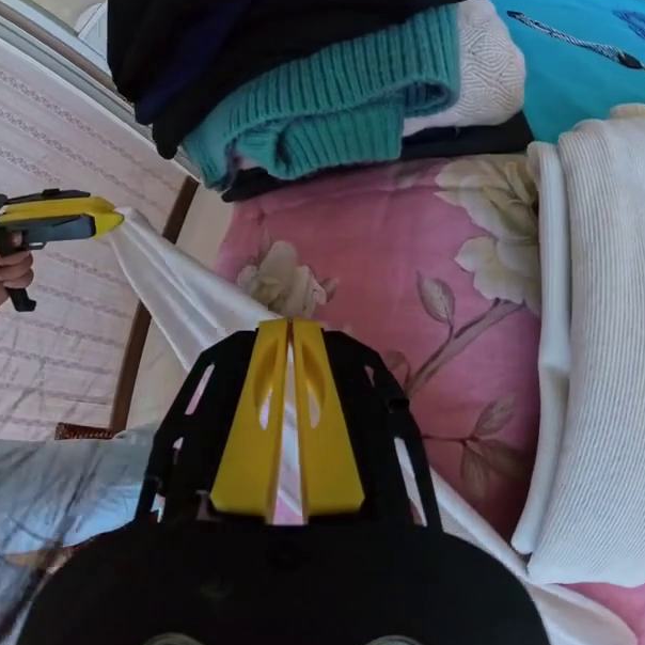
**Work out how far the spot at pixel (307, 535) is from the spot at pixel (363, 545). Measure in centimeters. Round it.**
1

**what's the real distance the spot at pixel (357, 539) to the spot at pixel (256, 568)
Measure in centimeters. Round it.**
2

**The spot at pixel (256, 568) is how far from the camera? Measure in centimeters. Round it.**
4

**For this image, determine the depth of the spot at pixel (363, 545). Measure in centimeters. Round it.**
5

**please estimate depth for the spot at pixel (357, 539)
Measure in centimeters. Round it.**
5

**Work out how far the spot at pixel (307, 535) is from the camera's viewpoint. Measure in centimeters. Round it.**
5

